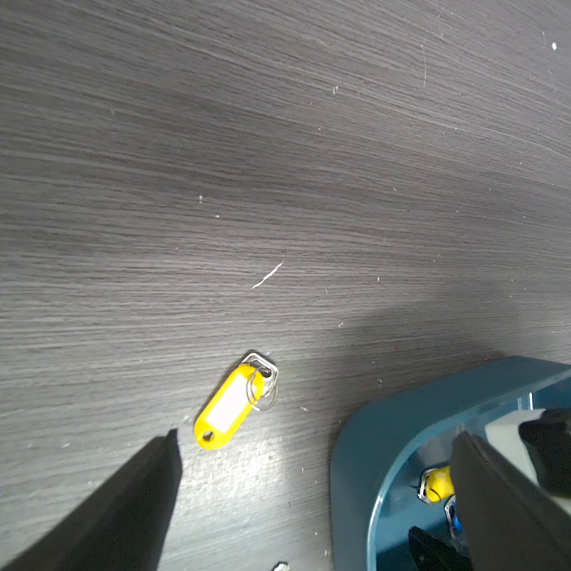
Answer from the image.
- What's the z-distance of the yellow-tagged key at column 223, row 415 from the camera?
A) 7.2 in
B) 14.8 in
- A
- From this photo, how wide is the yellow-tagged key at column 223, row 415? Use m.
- 0.022 m
